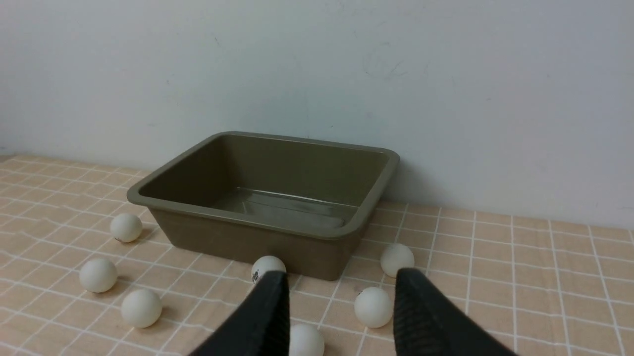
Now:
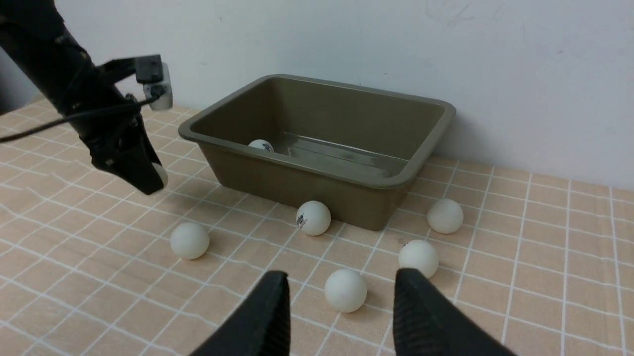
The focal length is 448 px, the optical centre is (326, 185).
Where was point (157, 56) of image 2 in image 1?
moved
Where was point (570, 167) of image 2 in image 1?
[510, 204]
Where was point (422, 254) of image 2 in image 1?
[377, 301]
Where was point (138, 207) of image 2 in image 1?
[88, 276]
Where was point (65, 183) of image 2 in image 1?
[9, 257]
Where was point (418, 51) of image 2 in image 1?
[359, 104]
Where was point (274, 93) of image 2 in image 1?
[225, 150]
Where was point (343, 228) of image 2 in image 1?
[299, 280]
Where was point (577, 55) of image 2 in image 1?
[503, 101]
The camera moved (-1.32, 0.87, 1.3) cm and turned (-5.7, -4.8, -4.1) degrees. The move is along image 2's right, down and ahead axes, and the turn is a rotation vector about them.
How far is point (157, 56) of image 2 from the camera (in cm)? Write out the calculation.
Match in image 1: it moved, so can't triangulate
Estimated depth ~ 46.5 cm
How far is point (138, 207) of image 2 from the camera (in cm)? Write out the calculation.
Match in image 1: (88, 276)
Lens distortion: small
Corrected for the turn = (88, 276) rotated by (5.7, 4.8, 4.1) degrees = (133, 213)
Shift in y = 213 - 207 = 6 px, too small to triangulate
Estimated depth ~ 58.2 cm
